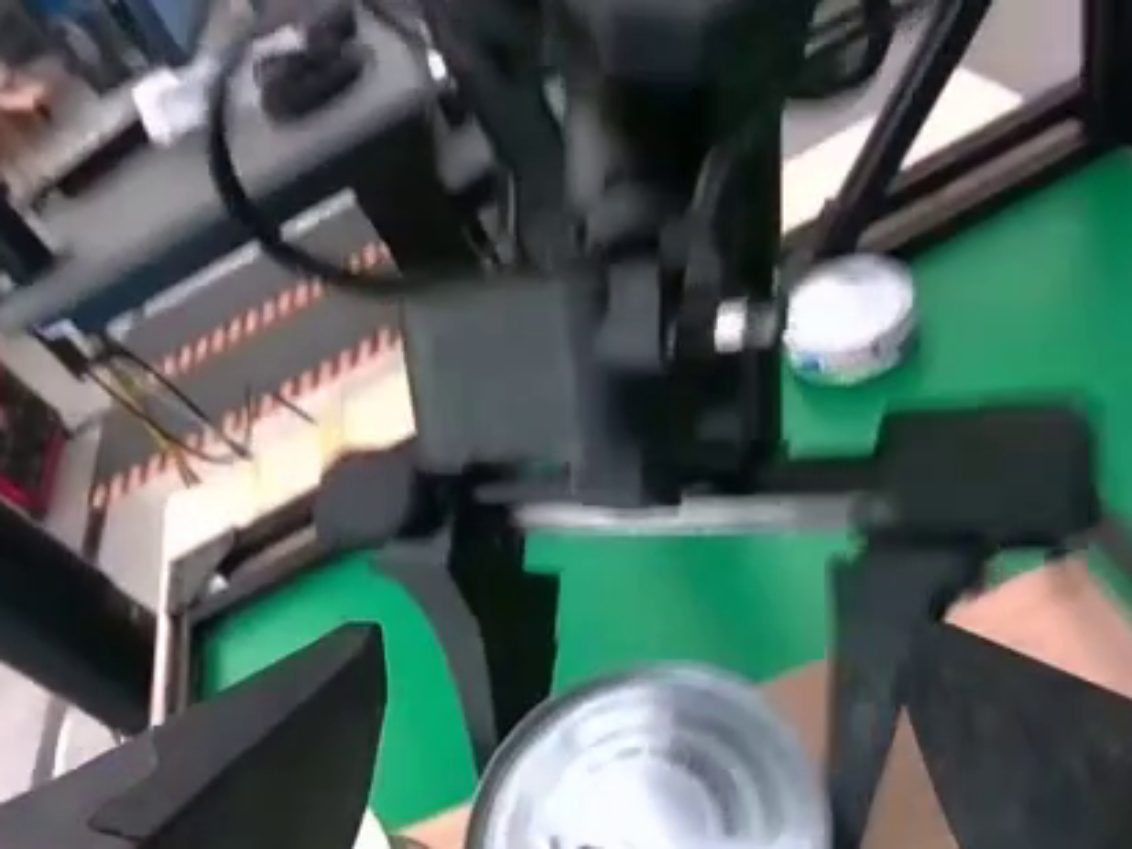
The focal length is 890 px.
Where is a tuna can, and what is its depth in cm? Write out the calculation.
Pixel: (649, 825)
Edges: (471, 827), (828, 827)
Apparent size = 828 - 471 = 357 px
Real size: about 8.3 cm
Depth = focal length * real size / apparent size = 890 * 8.3 / 357 = 20.7 cm
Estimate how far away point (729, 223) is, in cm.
20.1
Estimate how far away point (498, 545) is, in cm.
24.1
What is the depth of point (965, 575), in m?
0.17
